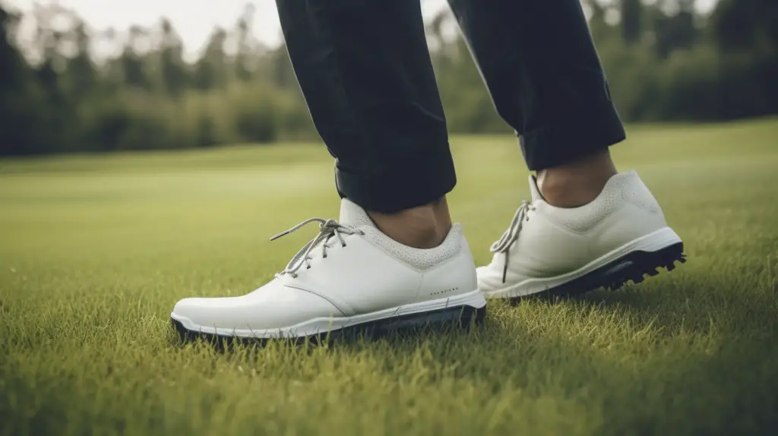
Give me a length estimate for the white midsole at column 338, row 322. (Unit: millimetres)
292 mm or so.
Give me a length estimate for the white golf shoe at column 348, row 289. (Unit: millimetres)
288 mm or so.
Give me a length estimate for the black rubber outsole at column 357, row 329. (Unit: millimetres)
284 mm or so.
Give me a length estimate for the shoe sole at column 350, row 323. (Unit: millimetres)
286 mm or so.
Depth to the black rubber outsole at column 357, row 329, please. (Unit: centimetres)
I'd say 68.6 cm.
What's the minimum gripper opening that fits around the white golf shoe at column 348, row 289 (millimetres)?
The white golf shoe at column 348, row 289: about 123 mm.
